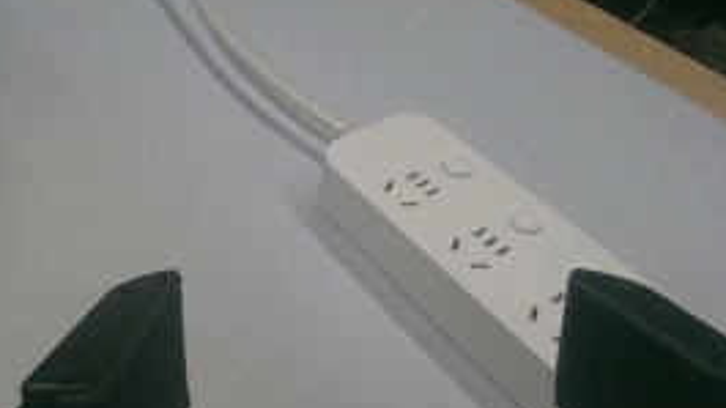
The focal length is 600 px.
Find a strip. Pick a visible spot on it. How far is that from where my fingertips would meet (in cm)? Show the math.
Where the fingertips would meet: pixel (353, 305), depth: about 11.2 cm
Strip: pixel (467, 236), depth: about 24.6 cm
Forward = object depth - fingertip depth = 24.6 - 11.2 = 13.4 cm
Right of the fingertips: about 5.8 cm
Down from the fingertips: about -2.0 cm
Distance = sqrt(forward^2 + right^2 + down^2) = sqrt(13.4^2 + 5.8^2 + (-2.0)^2) = 14.7 cm
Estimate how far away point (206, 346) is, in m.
0.24
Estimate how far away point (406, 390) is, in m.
0.23
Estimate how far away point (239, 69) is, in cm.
37.1
